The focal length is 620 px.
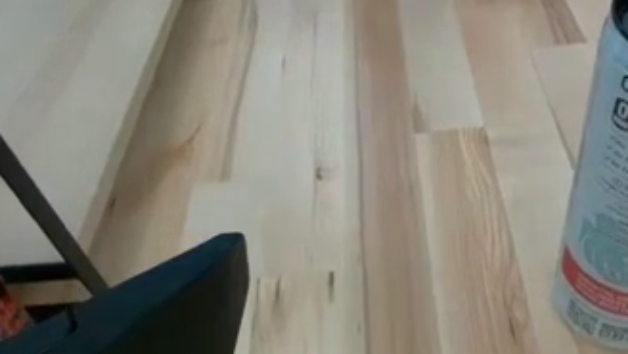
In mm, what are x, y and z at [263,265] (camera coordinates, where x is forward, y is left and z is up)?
(338, 25, -46)

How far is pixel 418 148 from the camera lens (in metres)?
0.386

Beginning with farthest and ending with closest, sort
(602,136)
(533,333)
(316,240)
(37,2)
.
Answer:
(37,2)
(316,240)
(533,333)
(602,136)

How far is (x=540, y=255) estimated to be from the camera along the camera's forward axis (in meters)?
0.320

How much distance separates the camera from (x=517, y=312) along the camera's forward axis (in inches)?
11.77

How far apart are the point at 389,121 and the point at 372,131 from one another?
1.5 cm

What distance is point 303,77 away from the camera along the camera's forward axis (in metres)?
0.449

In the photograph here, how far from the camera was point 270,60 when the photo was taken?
0.469 metres

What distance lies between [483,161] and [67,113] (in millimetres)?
244

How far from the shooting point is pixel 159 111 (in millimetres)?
440

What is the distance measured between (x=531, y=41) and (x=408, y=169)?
16.9cm

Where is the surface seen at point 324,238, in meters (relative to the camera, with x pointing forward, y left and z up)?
(0.345, -0.007, -0.034)

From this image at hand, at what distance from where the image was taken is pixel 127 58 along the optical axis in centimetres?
40.9

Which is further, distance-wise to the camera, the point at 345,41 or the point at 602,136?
the point at 345,41

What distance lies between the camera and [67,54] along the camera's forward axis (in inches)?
16.54

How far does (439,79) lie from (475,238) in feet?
0.474

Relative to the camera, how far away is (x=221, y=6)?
533 mm

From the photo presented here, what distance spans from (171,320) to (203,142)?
335 mm

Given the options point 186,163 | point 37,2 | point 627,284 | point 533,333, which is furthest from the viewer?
point 37,2

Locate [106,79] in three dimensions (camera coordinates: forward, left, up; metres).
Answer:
(0.396, 0.124, 0.060)

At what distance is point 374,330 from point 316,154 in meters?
0.129

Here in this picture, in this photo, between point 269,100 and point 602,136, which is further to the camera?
point 269,100

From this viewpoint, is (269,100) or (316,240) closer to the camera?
(316,240)
